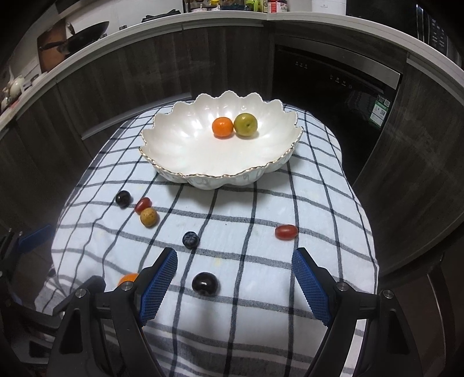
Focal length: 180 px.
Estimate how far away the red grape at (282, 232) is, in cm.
22.5
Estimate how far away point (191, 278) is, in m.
0.191
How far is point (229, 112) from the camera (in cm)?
37.5
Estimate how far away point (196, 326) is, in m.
0.154
